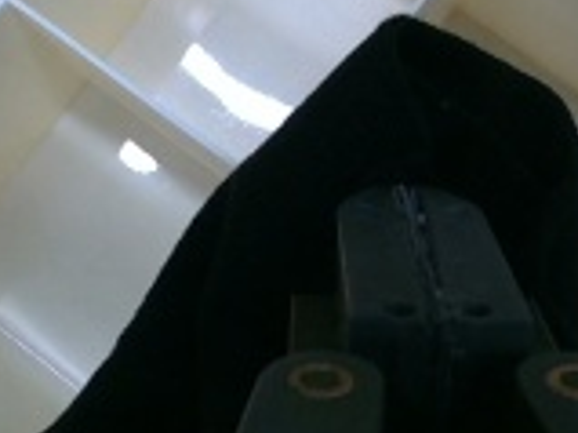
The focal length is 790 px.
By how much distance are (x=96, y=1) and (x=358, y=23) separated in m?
0.057

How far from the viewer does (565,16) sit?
0.164 metres

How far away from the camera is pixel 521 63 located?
178 mm

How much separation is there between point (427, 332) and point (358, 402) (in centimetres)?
1.5

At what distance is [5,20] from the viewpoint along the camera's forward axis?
0.141m

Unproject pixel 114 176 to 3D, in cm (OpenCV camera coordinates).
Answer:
(-3.8, -0.9, 17.8)

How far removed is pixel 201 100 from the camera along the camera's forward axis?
0.179 metres

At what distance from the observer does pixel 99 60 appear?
0.548ft

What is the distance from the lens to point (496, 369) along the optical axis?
3.17 inches

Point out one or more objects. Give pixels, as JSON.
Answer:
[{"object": "black cloth", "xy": [289, 223]}]

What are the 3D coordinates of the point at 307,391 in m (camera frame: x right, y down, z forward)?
(0.002, 0.016, 0.071)

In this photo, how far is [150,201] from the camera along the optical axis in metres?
0.177

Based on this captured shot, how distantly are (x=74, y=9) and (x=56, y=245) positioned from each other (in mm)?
52

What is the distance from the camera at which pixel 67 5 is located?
0.155 m
